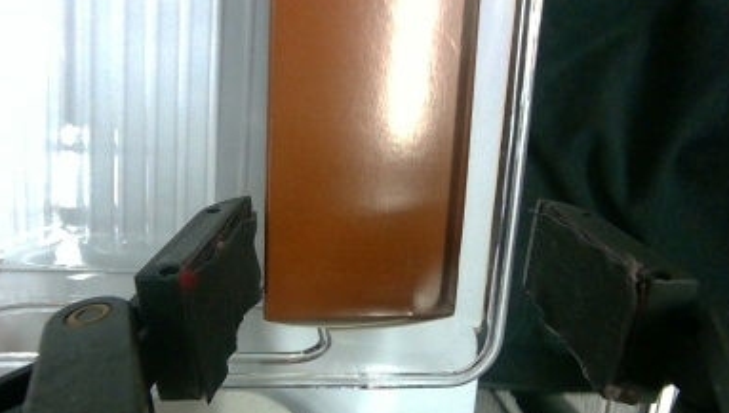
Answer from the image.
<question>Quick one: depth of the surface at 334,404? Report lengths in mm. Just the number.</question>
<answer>177</answer>
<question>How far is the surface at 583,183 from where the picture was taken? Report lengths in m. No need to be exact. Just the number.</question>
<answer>0.26</answer>
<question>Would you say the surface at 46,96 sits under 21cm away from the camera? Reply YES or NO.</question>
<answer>YES</answer>
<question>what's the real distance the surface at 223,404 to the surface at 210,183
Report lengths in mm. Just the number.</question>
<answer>88</answer>
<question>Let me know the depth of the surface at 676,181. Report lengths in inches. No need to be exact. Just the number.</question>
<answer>10</answer>
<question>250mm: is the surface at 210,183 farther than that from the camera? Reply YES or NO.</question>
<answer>NO</answer>
